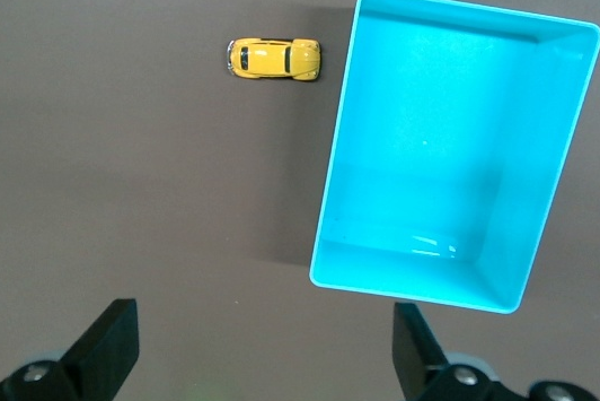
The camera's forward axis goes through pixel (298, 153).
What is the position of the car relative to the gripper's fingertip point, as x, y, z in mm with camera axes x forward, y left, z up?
346, 18, 169
